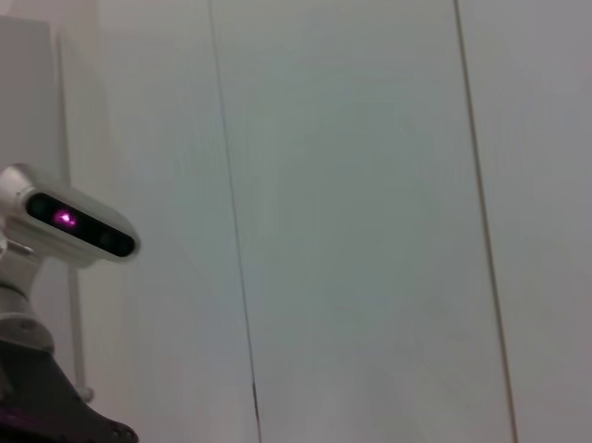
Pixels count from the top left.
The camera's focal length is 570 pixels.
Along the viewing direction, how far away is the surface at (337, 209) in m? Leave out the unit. 0.562
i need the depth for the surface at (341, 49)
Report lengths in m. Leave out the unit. 0.524
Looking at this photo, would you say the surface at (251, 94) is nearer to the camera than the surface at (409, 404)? Nope.
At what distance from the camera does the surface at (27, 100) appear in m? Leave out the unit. 1.249
